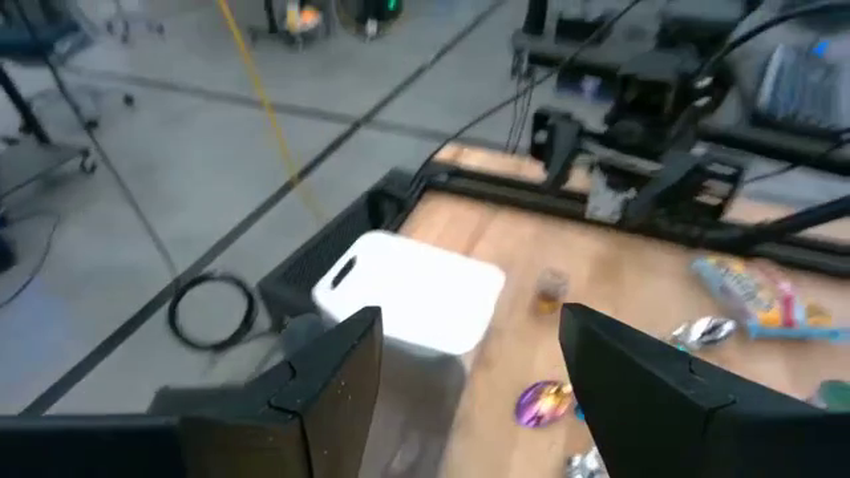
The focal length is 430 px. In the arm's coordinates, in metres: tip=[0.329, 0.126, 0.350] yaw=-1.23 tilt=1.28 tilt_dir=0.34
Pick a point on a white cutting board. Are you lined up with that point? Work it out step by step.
White cutting board: pixel (432, 287)
Where the gripper would land if lowered straight down: below the image
Error right in the image ≈ -0.005 m
Error up in the image ≈ 0.300 m
Image right, in the arm's axes = (cos(yaw), sin(yaw)) = (cos(-1.23), sin(-1.23)) = (0.334, -0.942)
Image up, in the arm's axes = (-sin(yaw), cos(yaw)) = (0.942, 0.334)
Move = error right × image right + error up × image up = -0.005 × (0.334, -0.942) + 0.300 × (0.942, 0.334) = (0.281, 0.105) m
New position = tip + move = (0.329, 0.126) + (0.281, 0.105) = (0.610, 0.231) m
Distance to move = √(0.281² + 0.105²) = 0.300 m
Lined up (within 0.02 m)? 0.300 ≥ 0.02, so no
